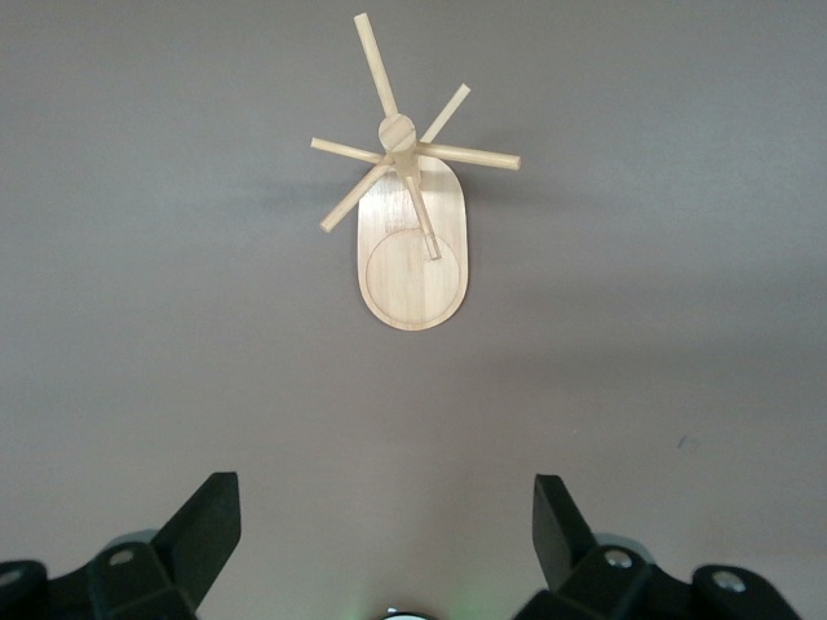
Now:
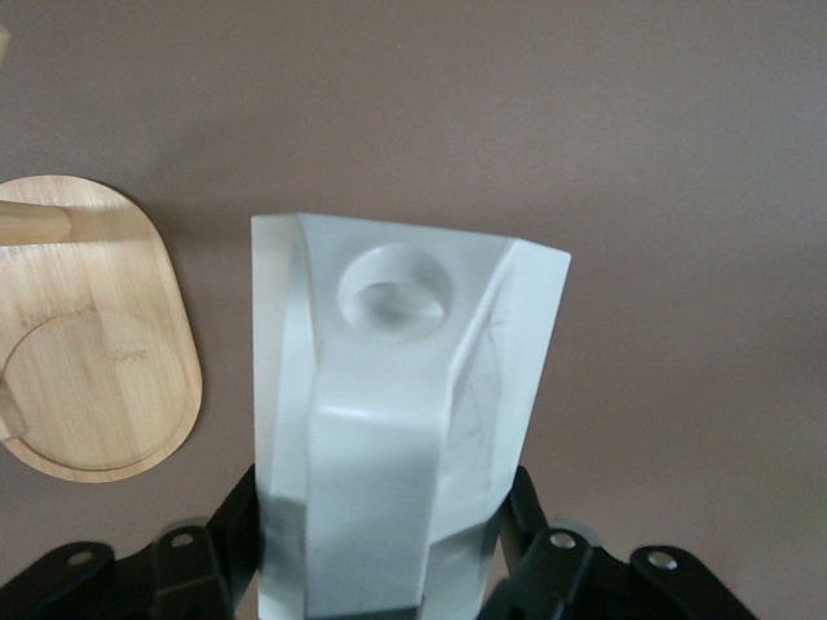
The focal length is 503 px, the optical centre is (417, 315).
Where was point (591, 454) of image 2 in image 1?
[721, 396]
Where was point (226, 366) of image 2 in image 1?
[482, 276]
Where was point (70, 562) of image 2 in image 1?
on the gripper
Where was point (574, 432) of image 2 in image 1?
[709, 375]
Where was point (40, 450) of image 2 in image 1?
[377, 303]
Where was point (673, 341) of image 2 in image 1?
[809, 324]
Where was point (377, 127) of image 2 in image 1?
[602, 140]
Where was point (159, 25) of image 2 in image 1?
[485, 73]
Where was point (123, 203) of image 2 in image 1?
[448, 171]
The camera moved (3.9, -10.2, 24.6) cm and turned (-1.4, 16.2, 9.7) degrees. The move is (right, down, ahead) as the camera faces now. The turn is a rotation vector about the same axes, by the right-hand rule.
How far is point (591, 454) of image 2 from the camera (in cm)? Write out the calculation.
Match in image 1: (721, 396)
Lens distortion: small
With the camera's turn undone = (721, 396) rotated by (1.4, -16.2, -9.7) degrees = (558, 340)
Parallax in y = 340 - 454 = -114 px
Pixels from centre = 340 - 315 = 25 px
Depth = (focal length * move down - pixels from centre * move ahead) / parallax = (503 * (-10.2) - 25 * 24.6) / (-114) = (-5130.6 - 615) / (-114) = -5745.6 / (-114) = 50.4 cm
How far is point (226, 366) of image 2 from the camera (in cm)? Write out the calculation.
Match in image 1: (482, 276)
Lens distortion: small
With the camera's turn undone = (482, 276) rotated by (1.4, -16.2, -9.7) degrees = (331, 265)
Parallax in x = 331 - 226 = 105 px
Pixels from centre = 331 - 417 = -86 px
Depth = (focal length * move right - pixels from centre * move ahead) / parallax = (503 * 3.9 - (-86) * 24.6) / 105 = (1961.7 - (-2115.6)) / 105 = 4077.3 / 105 = 38.8 cm
